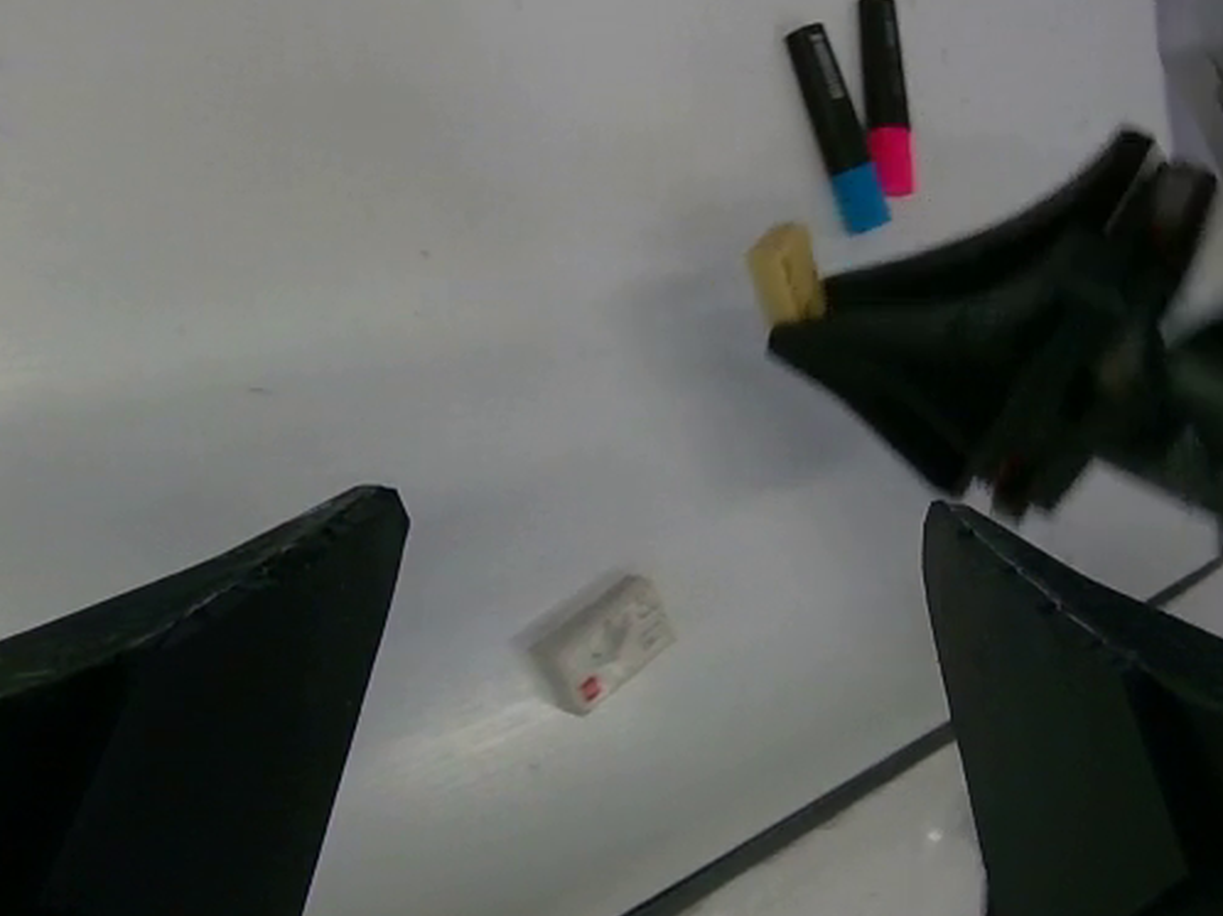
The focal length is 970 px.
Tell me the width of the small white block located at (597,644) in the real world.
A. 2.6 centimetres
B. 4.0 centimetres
B. 4.0 centimetres
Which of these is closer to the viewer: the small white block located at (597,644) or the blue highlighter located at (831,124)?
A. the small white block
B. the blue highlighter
A. the small white block
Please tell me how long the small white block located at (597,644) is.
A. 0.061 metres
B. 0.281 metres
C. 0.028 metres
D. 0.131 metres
A. 0.061 metres
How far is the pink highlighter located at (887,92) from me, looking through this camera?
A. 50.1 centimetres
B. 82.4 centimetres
A. 50.1 centimetres
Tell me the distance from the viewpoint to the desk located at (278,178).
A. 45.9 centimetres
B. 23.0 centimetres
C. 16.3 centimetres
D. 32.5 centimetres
D. 32.5 centimetres
